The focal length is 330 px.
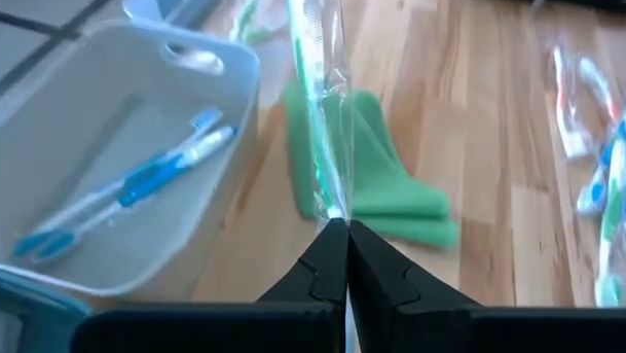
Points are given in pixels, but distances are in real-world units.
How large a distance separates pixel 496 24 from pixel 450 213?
309 millimetres

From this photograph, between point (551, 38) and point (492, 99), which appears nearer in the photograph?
point (492, 99)

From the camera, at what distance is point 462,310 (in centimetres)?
3.7

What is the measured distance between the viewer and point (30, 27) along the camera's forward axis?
5.737ft

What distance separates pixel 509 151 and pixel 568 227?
0.086 metres

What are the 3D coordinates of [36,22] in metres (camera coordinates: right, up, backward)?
(-1.465, 0.817, -1.773)

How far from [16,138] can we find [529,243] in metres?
0.387

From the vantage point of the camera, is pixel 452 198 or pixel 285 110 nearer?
pixel 452 198

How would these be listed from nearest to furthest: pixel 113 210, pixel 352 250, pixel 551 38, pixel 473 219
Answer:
pixel 352 250 < pixel 113 210 < pixel 473 219 < pixel 551 38

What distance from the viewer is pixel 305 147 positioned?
287 mm

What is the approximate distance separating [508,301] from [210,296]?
0.723 ft

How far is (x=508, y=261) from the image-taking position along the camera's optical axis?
0.262 m

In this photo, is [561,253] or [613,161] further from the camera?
[613,161]

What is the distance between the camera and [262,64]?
367mm

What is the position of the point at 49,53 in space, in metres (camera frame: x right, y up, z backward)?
(-1.300, 0.609, -1.647)

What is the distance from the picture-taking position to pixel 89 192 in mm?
268

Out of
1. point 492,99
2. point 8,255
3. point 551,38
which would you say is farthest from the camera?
point 551,38

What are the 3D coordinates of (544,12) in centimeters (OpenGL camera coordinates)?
(32.4, 22.9, -46.2)

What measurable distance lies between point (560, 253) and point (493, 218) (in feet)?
0.188

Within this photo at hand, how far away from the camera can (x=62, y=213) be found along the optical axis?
0.252 m

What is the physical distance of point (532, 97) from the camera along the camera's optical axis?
369 mm

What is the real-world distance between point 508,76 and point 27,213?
1.567ft

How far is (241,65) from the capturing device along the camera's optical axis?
0.879ft
